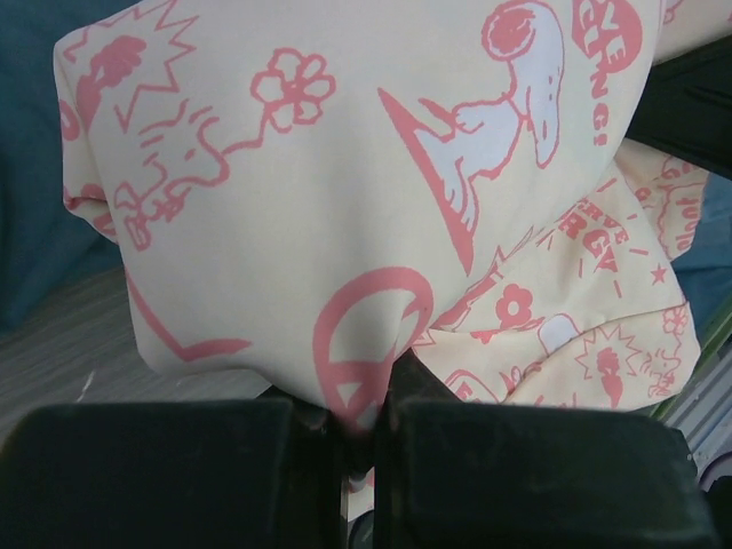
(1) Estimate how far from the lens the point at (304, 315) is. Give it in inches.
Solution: 3.1 inches
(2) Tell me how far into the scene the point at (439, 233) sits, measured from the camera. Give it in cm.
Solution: 8.5 centimeters
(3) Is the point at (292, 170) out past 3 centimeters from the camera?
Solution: Yep
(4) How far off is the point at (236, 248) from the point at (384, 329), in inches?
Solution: 1.2 inches
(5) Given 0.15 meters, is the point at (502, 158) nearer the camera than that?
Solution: Yep
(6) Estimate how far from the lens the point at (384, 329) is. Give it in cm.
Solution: 8.0 centimeters
